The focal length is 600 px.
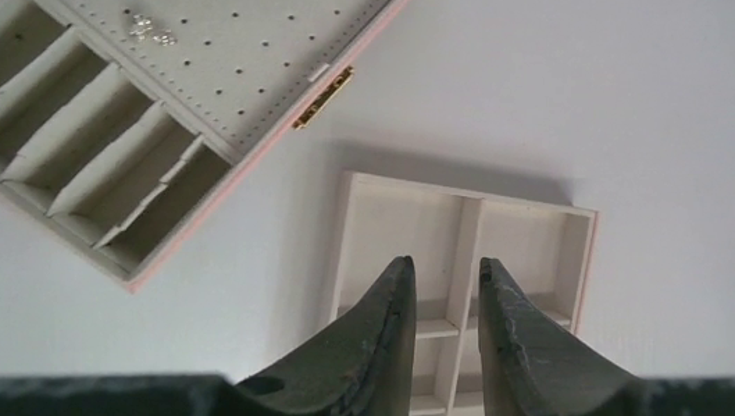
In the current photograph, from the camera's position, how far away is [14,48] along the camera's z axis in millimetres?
249

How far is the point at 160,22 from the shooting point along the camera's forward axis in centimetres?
25.0

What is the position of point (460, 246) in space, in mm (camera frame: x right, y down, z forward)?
(59, 24, 372)

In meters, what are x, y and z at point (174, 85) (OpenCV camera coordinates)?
(-0.077, -0.049, 0.253)

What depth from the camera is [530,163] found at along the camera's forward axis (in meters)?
0.39

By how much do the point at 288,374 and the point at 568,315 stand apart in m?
0.34

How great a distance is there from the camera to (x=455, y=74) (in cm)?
36.7

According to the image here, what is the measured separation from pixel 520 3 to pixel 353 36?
157mm

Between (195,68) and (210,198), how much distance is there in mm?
53

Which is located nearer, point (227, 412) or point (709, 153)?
point (227, 412)

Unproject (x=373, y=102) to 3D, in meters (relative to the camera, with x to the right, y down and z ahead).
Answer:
(0.004, -0.062, 0.354)

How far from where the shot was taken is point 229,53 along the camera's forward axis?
0.26m

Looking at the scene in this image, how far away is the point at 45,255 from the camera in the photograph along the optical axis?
318mm

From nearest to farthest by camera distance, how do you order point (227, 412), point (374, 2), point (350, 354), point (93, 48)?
1. point (227, 412)
2. point (350, 354)
3. point (93, 48)
4. point (374, 2)

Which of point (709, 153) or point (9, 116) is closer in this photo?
point (9, 116)

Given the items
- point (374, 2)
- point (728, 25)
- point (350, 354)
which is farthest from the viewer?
point (728, 25)

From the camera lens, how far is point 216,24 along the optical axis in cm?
25.6

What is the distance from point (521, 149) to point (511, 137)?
1.1cm

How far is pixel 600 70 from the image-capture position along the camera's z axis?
395 millimetres

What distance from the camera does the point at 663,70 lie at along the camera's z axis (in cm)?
41.1

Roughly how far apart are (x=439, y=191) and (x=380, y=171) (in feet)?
0.13

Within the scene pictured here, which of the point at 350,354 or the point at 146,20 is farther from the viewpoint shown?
the point at 146,20
